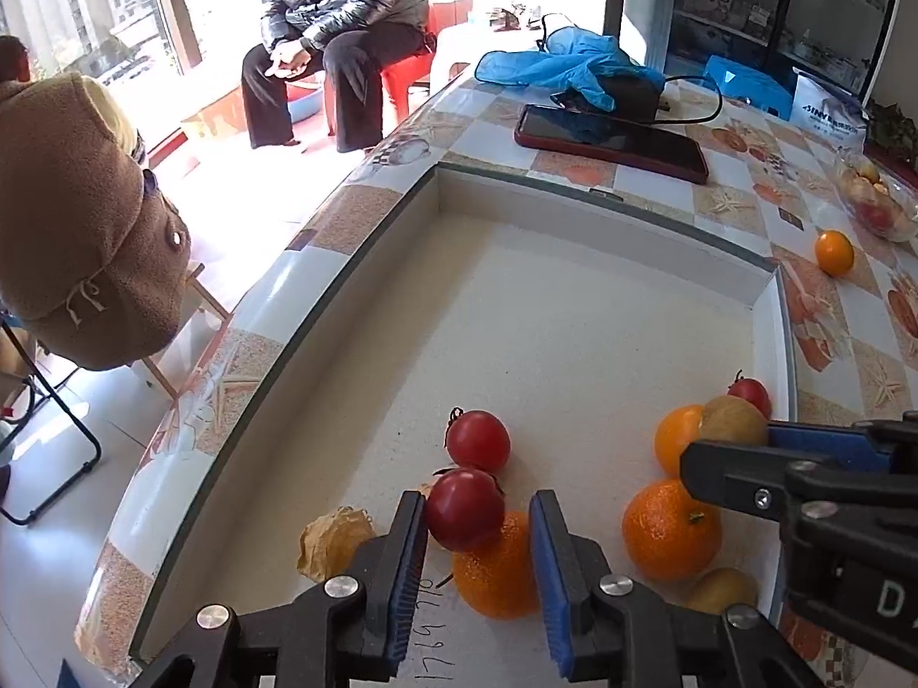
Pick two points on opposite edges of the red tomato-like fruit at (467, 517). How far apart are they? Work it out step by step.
Physical size ~ 2.2 cm
Endpoints: (445, 473), (482, 547)
Apparent size = sqrt((482 - 445)**2 + (547 - 473)**2) = 83 px
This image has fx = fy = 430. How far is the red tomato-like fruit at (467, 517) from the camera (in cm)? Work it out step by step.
Distance = focal length * physical size / apparent size = 430 * 2.2 / 83 = 11.4 cm
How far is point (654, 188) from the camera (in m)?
0.274
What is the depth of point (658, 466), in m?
0.169
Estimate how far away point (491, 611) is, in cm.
12.1
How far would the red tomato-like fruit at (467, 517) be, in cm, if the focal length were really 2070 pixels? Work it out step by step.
Distance = focal length * physical size / apparent size = 2070 * 2.2 / 83 = 54.9 cm
